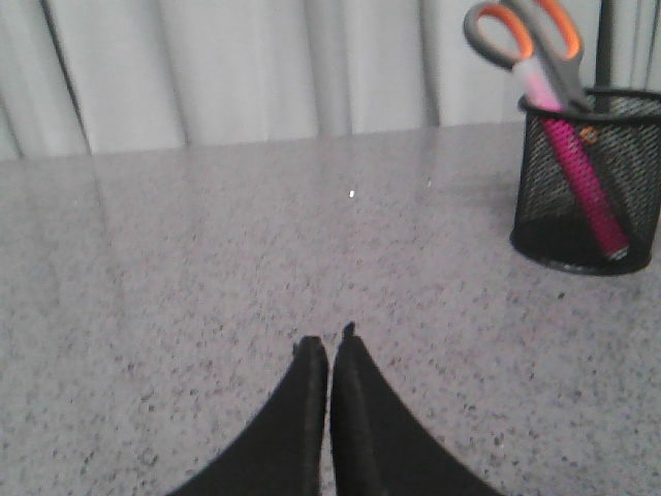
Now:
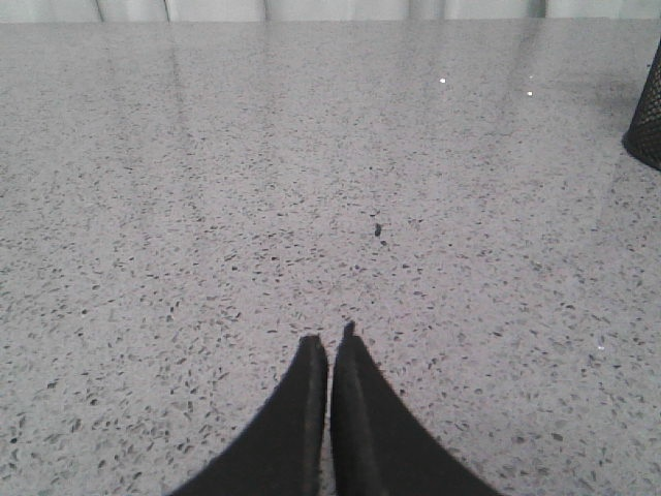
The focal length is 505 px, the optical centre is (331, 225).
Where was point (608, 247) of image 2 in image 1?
[503, 343]
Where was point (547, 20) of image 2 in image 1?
[441, 128]
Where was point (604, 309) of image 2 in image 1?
[502, 406]
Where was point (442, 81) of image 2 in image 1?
[352, 193]
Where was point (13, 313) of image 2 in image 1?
out of view
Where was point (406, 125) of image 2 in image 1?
[320, 240]
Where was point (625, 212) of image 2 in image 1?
[516, 307]
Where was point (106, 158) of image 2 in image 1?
[21, 305]
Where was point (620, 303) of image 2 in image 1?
[515, 397]
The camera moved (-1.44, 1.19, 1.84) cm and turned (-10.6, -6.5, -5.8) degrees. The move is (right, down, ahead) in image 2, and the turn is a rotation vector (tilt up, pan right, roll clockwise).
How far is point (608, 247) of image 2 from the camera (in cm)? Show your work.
In image 1: (503, 343)
Lens distortion: small
With the camera's turn undone = (503, 343) rotated by (10.6, 6.5, 5.8) degrees = (555, 270)
Disparity in x = 555 - 608 = -53 px
Pixels from centre = 555 - 331 = 224 px
Depth = (focal length * move right - pixels from centre * move ahead) / disparity = (505 * (-1.44) - 224 * 1.84) / (-53) = (-727.2 - 412.16) / (-53) = -1139.36 / (-53) = 21.5 cm
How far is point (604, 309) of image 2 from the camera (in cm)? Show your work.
In image 1: (502, 406)
Lens distortion: small
With the camera's turn undone = (502, 406) rotated by (10.6, 6.5, 5.8) degrees = (543, 330)
Disparity in x = 543 - 604 = -61 px
Pixels from centre = 543 - 331 = 212 px
Depth = (focal length * move right - pixels from centre * move ahead) / disparity = (505 * (-1.44) - 212 * 1.84) / (-61) = (-727.2 - 390.08) / (-61) = -1117.28 / (-61) = 18.3 cm
